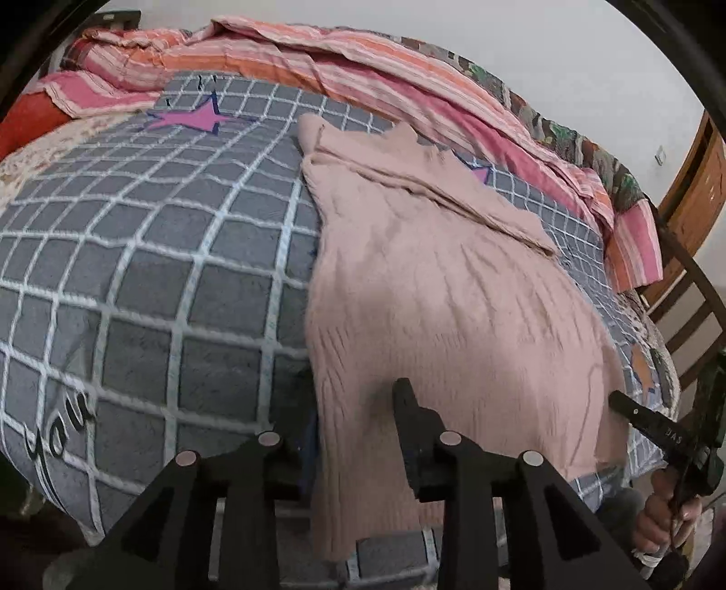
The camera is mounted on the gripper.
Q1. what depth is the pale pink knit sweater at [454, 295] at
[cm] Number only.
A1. 16.0

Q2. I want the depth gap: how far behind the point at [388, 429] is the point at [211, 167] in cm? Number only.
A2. 7.2

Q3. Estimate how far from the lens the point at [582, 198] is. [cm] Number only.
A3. 48.0

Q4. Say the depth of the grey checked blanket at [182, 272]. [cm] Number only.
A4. 11.7

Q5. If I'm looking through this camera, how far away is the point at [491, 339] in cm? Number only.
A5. 15.0

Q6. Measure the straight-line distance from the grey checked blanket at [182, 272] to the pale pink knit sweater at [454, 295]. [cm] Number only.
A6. 15.1

